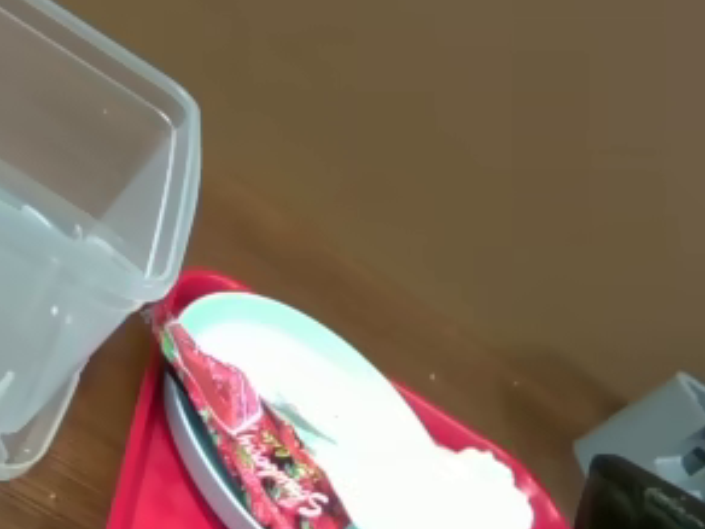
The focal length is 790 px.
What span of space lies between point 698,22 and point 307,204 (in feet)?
1.007

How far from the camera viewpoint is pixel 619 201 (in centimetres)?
66.2

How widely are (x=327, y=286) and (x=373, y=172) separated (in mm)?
103

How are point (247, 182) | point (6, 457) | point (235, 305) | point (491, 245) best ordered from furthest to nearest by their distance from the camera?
point (491, 245) → point (247, 182) → point (235, 305) → point (6, 457)

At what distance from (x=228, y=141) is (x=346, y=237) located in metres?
0.129

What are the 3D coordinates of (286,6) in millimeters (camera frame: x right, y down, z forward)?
(-49, -188, 561)

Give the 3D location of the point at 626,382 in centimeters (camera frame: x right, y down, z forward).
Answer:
(23.6, 10.3, 75.6)

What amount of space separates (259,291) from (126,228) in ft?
0.433

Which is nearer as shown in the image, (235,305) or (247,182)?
(235,305)

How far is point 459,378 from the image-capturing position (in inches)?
24.99

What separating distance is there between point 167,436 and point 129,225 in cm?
11.5

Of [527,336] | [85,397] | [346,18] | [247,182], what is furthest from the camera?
[527,336]

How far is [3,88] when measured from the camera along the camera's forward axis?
1.234ft

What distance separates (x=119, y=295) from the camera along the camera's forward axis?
0.789 ft

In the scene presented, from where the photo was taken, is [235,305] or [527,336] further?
[527,336]

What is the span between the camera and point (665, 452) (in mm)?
617

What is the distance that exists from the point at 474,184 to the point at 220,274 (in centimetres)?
24.1

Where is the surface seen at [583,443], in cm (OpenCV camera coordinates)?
(17.9, 14.2, 68.2)

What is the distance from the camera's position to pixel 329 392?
18.16 inches

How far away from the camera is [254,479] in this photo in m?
0.350

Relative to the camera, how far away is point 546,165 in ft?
2.105

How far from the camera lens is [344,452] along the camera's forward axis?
1.305 feet

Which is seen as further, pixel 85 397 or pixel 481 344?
pixel 481 344
